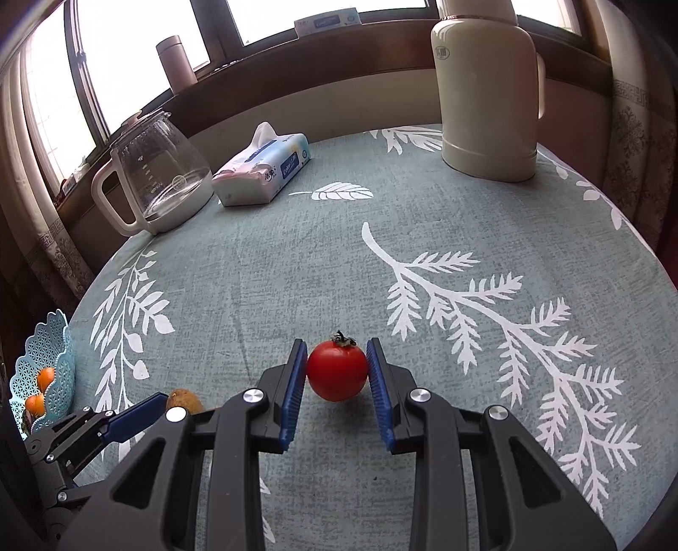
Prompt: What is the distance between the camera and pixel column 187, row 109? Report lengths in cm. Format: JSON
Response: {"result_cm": 42.5}

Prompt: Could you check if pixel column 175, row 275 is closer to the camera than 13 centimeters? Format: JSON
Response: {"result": false}

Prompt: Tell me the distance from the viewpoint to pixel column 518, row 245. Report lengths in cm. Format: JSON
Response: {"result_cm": 16.3}

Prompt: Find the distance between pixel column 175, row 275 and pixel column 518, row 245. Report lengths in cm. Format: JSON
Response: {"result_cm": 32.8}

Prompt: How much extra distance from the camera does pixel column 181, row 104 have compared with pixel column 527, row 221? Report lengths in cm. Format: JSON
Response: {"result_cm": 23.5}

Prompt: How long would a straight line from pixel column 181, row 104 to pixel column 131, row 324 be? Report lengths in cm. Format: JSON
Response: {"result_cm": 50.2}

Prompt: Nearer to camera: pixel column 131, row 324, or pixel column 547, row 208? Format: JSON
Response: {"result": "pixel column 547, row 208"}

